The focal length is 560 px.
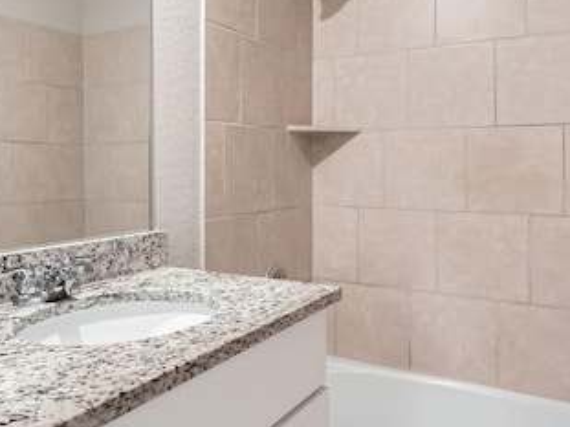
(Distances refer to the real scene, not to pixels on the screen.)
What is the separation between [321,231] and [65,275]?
133cm

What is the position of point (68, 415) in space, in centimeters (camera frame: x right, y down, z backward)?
(-23, 21, -59)

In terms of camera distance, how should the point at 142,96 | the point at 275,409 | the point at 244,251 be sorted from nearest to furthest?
the point at 275,409
the point at 142,96
the point at 244,251

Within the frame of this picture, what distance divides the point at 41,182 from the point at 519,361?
1658 millimetres

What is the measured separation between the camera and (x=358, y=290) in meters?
2.26

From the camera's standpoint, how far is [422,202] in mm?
2113

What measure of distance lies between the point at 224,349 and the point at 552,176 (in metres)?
1.49

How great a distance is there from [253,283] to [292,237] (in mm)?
926

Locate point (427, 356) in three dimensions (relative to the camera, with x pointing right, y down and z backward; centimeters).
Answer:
(52, 52, -214)

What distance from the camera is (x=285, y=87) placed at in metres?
2.07

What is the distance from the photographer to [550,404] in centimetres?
191

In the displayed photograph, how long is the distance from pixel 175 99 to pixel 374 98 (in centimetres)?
91

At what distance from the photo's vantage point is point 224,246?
1769 millimetres

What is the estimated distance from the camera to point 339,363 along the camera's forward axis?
2.22m

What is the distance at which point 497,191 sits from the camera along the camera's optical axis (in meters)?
1.99

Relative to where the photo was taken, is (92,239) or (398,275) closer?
(92,239)

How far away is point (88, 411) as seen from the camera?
0.60 m

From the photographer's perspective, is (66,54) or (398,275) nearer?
(66,54)

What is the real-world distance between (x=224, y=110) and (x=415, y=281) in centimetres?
98

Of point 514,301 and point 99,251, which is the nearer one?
point 99,251

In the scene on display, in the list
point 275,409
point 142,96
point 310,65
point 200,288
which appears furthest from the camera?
point 310,65

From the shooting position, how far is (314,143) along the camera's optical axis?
229 centimetres

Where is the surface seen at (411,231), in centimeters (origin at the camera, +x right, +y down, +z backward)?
(47, 6, -214)
